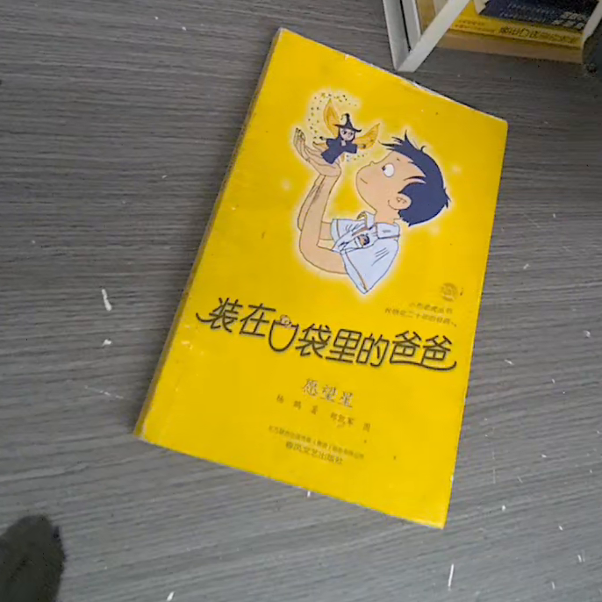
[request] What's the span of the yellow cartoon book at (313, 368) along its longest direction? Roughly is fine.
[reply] 21 cm
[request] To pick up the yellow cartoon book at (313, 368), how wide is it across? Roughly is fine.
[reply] 14 cm
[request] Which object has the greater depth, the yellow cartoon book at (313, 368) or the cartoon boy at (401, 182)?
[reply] the cartoon boy
